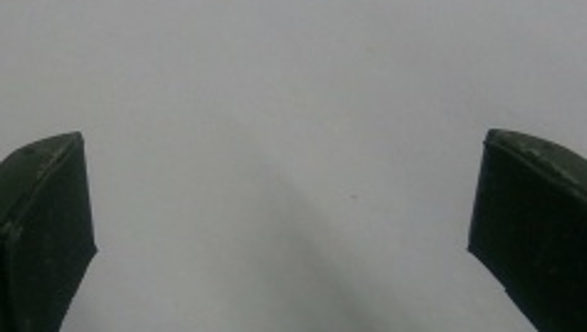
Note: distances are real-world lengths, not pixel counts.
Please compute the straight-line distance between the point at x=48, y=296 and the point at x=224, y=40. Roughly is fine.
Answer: 143 millimetres.
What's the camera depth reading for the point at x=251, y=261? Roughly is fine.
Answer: 160 millimetres.
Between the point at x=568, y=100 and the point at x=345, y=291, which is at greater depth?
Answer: The point at x=568, y=100.
